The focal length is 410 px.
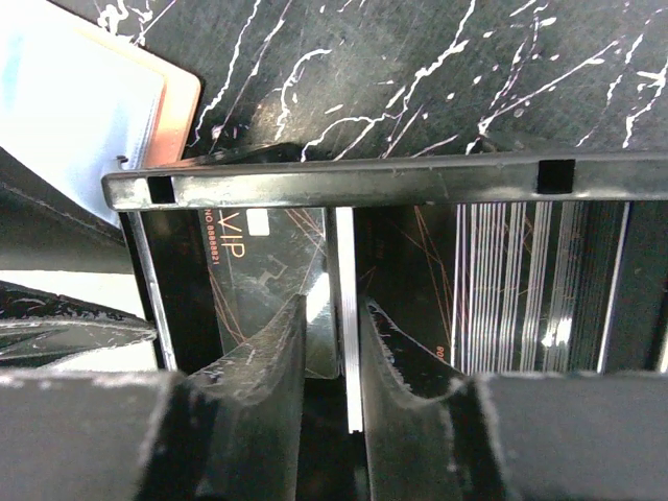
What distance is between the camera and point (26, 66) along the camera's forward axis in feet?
0.590

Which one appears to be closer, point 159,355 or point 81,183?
point 159,355

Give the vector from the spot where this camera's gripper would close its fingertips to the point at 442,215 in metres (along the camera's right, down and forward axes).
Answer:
(0.040, -0.034, 0.003)

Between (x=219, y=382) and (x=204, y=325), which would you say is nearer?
(x=219, y=382)

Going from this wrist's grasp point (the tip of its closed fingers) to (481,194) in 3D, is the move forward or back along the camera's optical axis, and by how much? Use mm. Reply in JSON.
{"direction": "back", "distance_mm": 64}

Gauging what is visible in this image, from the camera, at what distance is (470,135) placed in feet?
0.507

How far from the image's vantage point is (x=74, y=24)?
0.169 meters

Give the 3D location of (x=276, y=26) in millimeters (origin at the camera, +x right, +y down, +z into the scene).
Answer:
(-24, -87, 155)

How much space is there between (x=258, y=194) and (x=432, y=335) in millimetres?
107

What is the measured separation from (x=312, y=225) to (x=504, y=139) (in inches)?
3.09

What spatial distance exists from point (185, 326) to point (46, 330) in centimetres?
4.9

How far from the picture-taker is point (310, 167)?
0.305ft

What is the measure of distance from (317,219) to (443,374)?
94 mm

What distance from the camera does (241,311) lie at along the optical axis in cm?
18.3

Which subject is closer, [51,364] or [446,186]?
[446,186]

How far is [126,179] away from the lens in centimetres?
10.1

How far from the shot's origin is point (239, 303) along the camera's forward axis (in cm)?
18.2

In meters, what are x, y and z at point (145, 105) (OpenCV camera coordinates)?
(-0.083, -0.064, 0.174)

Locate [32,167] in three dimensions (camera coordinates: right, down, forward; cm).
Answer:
(-14.8, -4.3, 19.6)

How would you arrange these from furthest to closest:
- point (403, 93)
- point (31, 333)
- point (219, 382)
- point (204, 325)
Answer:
point (204, 325) > point (403, 93) > point (31, 333) > point (219, 382)

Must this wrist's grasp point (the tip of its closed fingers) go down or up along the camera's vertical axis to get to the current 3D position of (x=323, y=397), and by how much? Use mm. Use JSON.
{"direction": "down", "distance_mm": 45}

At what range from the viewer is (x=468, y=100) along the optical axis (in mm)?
151

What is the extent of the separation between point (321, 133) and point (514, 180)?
0.323 feet

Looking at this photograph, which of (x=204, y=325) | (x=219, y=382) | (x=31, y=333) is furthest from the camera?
(x=204, y=325)

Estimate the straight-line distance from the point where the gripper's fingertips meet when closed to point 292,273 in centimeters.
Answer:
3.0

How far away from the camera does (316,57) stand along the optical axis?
156mm

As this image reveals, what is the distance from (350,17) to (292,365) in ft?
0.410
